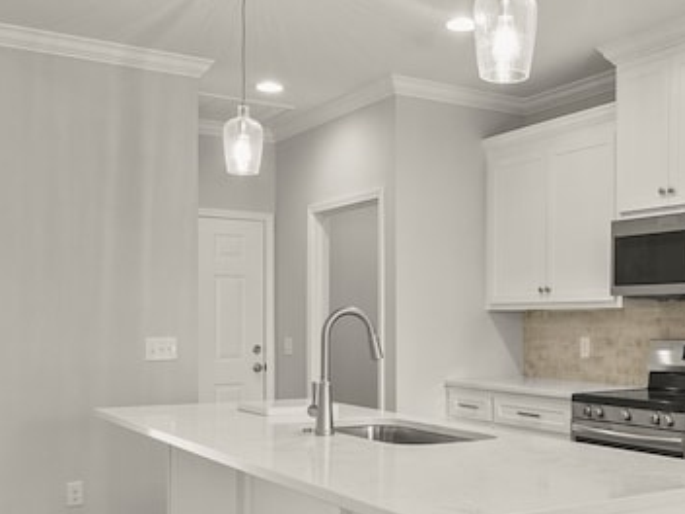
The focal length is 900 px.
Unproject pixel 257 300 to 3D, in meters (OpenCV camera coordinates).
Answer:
(-0.61, 0.32, 6.67)

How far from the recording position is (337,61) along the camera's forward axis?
487cm

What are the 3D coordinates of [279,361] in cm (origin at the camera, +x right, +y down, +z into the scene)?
(-45, 76, 662)

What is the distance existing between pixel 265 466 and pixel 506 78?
1.14 meters

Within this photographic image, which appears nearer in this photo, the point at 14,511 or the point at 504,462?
the point at 504,462

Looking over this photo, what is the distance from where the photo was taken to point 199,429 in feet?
9.83

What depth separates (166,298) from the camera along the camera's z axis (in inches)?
189

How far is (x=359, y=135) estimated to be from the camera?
5.58 meters

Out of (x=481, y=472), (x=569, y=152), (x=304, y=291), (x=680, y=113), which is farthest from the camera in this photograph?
(x=304, y=291)

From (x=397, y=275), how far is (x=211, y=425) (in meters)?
2.16

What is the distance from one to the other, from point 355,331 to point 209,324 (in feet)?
3.83

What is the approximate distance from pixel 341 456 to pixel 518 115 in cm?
365

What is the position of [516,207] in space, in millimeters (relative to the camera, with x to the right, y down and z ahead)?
(1000, -285, 5124)

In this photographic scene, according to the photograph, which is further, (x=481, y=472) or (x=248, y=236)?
(x=248, y=236)

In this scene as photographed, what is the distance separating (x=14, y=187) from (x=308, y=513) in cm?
262

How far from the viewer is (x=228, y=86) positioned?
5.51 meters

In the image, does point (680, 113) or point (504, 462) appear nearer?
point (504, 462)

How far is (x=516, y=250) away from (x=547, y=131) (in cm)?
70

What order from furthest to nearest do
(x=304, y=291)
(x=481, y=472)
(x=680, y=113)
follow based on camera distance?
(x=304, y=291) → (x=680, y=113) → (x=481, y=472)

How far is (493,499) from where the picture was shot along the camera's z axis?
5.92 ft

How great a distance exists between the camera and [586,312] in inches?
198

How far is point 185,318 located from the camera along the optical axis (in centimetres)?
485

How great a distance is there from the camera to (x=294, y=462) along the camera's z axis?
2.33 metres
